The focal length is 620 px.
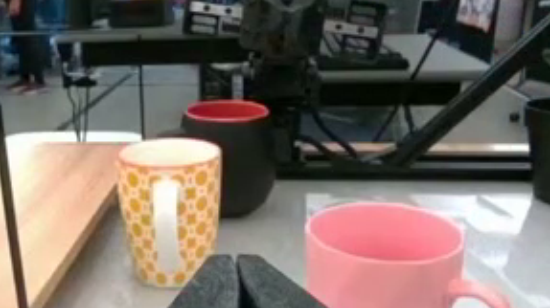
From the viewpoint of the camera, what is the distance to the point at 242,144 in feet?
2.021

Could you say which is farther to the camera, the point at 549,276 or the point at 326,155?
the point at 326,155

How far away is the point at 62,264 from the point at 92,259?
0.366ft

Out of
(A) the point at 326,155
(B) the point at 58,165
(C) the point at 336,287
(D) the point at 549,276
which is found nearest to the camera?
(C) the point at 336,287

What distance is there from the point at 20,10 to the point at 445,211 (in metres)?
4.149

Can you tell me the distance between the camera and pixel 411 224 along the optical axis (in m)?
0.396

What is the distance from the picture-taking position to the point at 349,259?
1.106 ft

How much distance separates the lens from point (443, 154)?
2.747 ft

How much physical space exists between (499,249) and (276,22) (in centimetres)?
28.2

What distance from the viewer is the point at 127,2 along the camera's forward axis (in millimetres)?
1136

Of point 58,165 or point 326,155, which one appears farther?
point 326,155

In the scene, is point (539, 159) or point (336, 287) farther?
point (539, 159)

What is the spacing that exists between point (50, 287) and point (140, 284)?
101 millimetres

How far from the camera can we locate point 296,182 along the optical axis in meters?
0.755

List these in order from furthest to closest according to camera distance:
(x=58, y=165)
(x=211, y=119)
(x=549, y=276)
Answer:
(x=58, y=165)
(x=211, y=119)
(x=549, y=276)

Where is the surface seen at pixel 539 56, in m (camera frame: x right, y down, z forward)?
(0.303, -0.112, 0.784)

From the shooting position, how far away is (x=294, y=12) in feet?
1.828

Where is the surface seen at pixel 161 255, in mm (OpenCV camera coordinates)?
(-89, 80, 479)

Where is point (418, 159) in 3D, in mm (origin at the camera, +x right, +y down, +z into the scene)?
(175, 9, 812)

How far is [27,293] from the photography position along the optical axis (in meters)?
0.379

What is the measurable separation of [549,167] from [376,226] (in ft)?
1.147

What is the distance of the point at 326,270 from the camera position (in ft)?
1.131

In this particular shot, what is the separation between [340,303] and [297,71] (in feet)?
1.402
